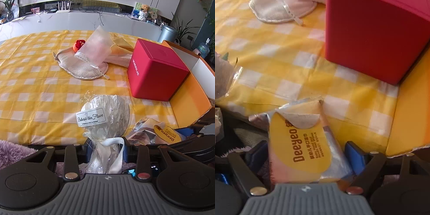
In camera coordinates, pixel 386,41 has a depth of 15.5 cm.
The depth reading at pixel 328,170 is 10.0 cm.
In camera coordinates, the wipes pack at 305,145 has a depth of 10.9 cm.
